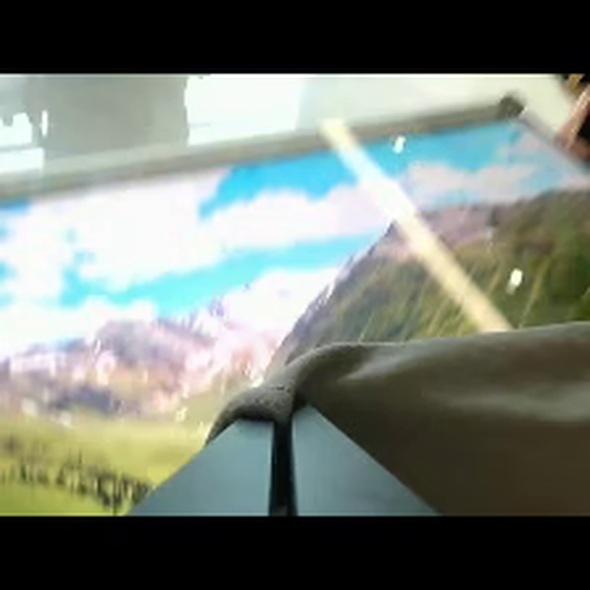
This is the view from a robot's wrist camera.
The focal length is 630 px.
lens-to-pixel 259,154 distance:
108.6 cm
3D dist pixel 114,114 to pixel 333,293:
53.7 cm
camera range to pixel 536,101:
126.7 cm
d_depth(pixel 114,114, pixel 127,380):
33.9 cm
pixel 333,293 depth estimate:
90.0 cm
